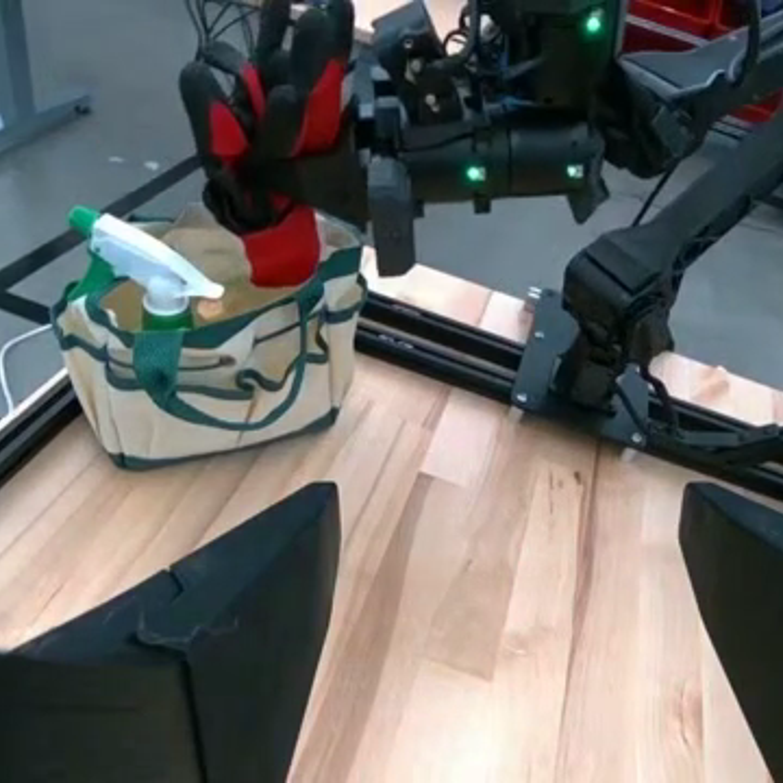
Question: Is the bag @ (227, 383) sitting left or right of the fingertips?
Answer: left

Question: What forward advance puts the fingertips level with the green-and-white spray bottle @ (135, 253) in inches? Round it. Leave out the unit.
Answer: 13

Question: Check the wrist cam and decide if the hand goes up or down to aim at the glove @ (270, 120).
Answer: up

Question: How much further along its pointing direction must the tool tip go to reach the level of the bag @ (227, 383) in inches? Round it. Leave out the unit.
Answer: 13

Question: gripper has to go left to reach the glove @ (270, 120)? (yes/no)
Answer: Yes

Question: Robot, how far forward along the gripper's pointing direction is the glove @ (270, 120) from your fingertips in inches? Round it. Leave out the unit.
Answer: 12

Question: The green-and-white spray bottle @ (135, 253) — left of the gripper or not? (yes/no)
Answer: Yes

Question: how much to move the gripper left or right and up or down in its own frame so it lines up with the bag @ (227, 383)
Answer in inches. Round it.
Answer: 6 to the left, then 3 down

